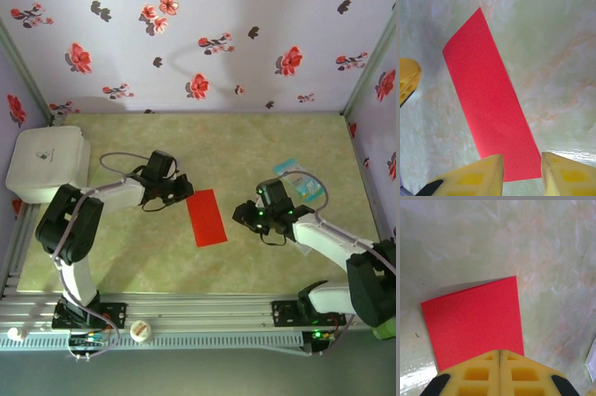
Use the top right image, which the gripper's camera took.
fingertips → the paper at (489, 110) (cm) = 11.3
